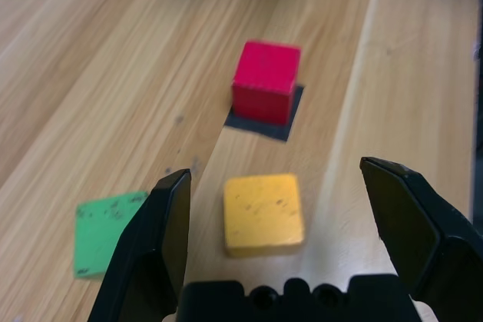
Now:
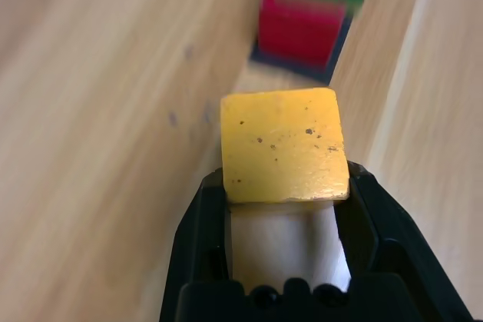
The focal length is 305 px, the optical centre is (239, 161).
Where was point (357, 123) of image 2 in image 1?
[312, 167]
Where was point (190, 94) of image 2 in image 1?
[181, 153]
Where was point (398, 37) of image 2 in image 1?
[341, 99]
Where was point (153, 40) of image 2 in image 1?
[152, 112]
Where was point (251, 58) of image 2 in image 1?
[228, 124]
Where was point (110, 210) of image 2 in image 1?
hidden
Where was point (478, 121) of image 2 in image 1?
[406, 160]
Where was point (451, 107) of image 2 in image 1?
[385, 151]
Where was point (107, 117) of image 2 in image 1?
[117, 173]
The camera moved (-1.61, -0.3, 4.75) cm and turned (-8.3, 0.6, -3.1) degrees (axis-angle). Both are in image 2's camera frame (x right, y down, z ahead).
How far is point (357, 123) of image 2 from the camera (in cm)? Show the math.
In image 1: (312, 167)
Lens distortion: small
With the camera's turn undone = (312, 167) rotated by (8.3, -0.6, 3.1) degrees = (310, 127)
Disparity in x = 310 − 357 = -47 px
Pixels from centre = 310 − 239 = 71 px
Depth = (focal length × move right − pixels from centre × move ahead) / disparity = (305 × (-1.61) − 71 × 4.75) / (-47) = (-491.05 − 337.25) / (-47) = -828.3 / (-47) = 17.6 cm
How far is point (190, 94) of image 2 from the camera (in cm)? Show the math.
In image 1: (181, 153)
Lens distortion: small
With the camera's turn undone = (181, 153) rotated by (8.3, -0.6, 3.1) degrees = (179, 105)
Disparity in x = 179 − 190 = -11 px
Pixels from centre = 179 − 239 = -60 px
Depth = (focal length × move right − pixels from centre × move ahead) / disparity = (305 × (-1.61) − (-60) × 4.75) / (-11) = (-491.05 − (-285)) / (-11) = -206.05 / (-11) = 18.7 cm
